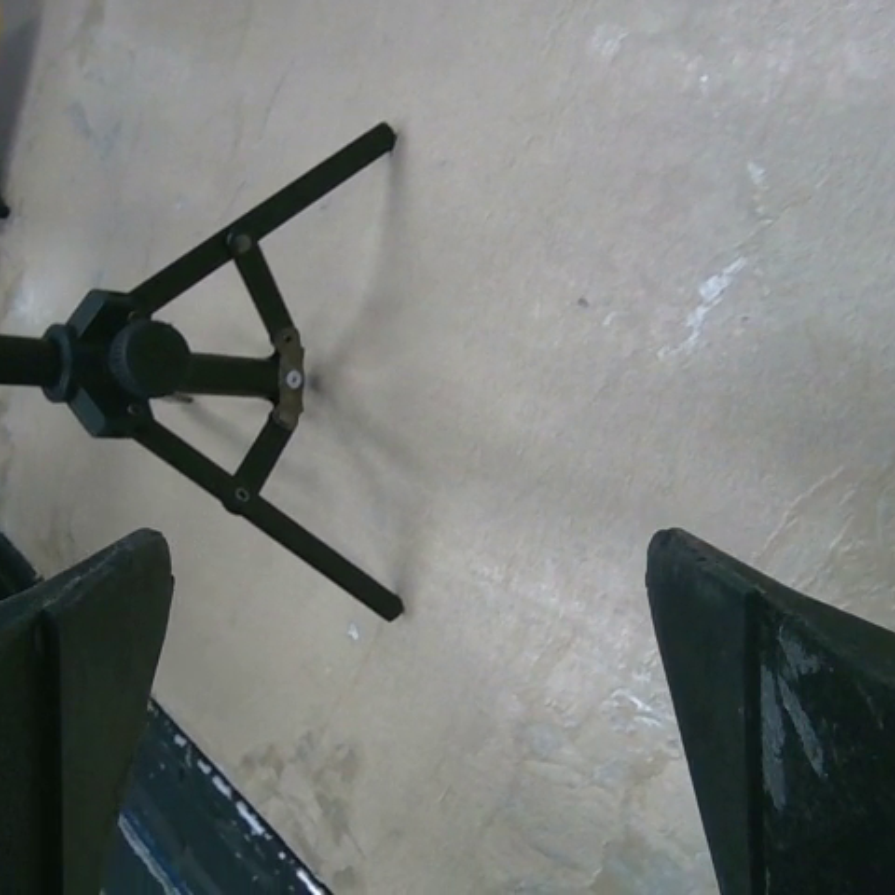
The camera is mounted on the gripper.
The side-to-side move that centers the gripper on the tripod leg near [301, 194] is 3.5 cm to the left.
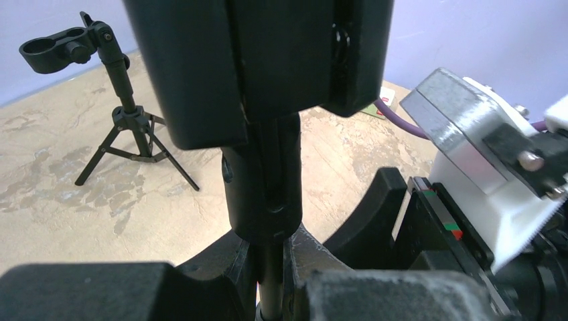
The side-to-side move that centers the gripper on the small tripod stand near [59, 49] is 19.2 cm to the left.
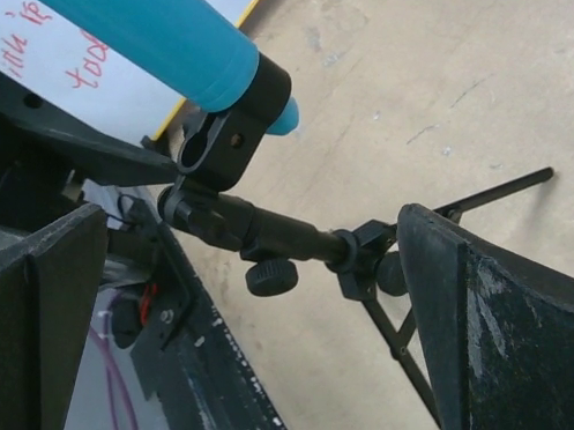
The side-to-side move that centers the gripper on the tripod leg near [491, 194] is 14.1 cm to the right.
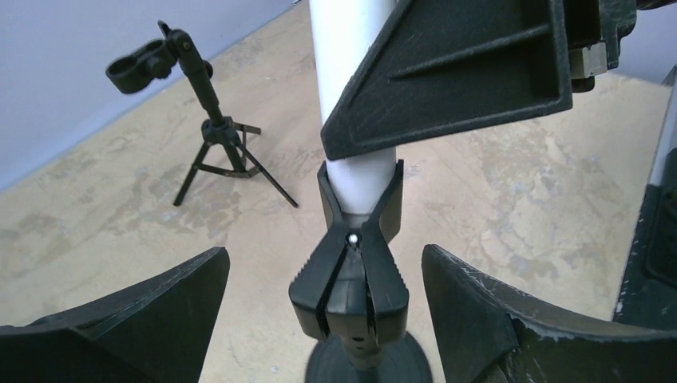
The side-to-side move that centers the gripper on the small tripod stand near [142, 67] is 16.0 cm to the left.
